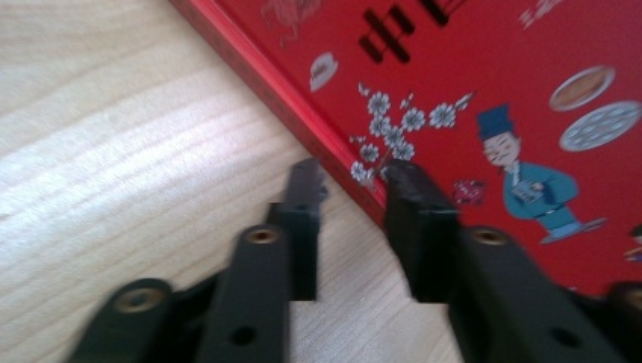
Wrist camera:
From the camera, how far is pixel [55, 238]? Reply in plain English. Answer: About 8.0cm.
Which is farther out, pixel [600, 138] or pixel [311, 96]? Reply in plain English. Answer: Farther: pixel [311, 96]
At what distance from the camera does pixel [196, 141] appear? Reply in plain English. Answer: The camera is 10.3cm from pixel [196, 141].
How much distance separates the camera from pixel [485, 105]? Reply in plain English. Answer: Roughly 8.4cm.
Pixel [495, 145] closer than 6.2cm to the lens? Answer: No.
What's the z-distance of pixel [345, 34] from the camera? Reply in plain English. Answer: Somewhere near 8.8cm.
distance pixel [600, 138] and pixel [345, 34]
Reply in plain English. Answer: Somewhere around 6.7cm.
